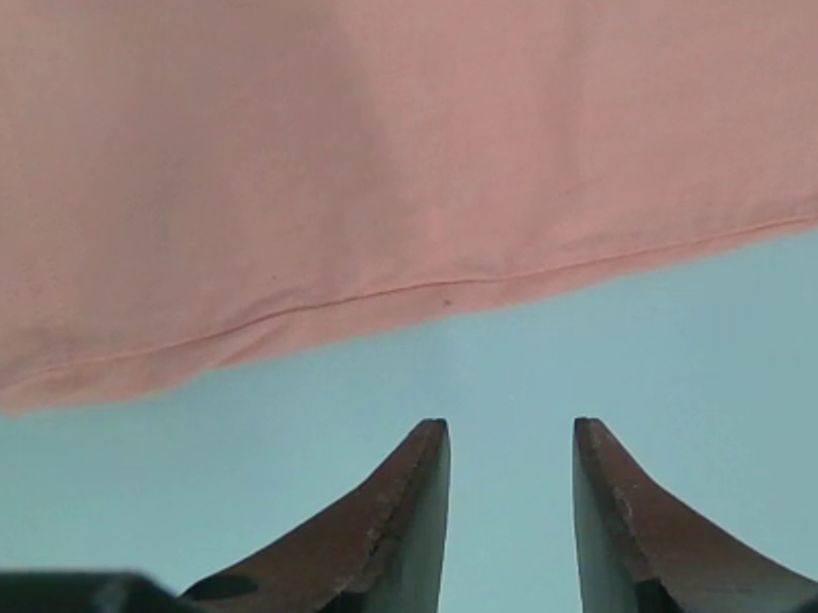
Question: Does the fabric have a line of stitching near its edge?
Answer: Yes, a seam runs along near the edge of the fabric.

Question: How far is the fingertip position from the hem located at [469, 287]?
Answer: 134 millimetres.

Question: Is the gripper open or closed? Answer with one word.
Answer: Open

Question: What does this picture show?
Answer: A piece of pink fabric with a stitched edge lies on a light blue surface, with two gripper fingers reaching in from the bottom of the view.

